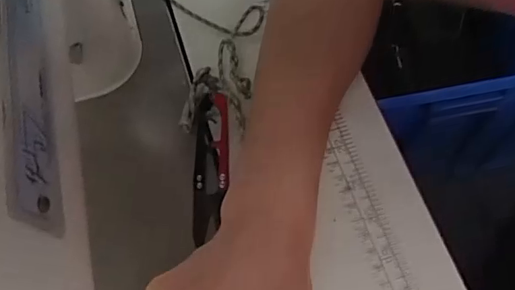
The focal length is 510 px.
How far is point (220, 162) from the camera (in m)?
0.329
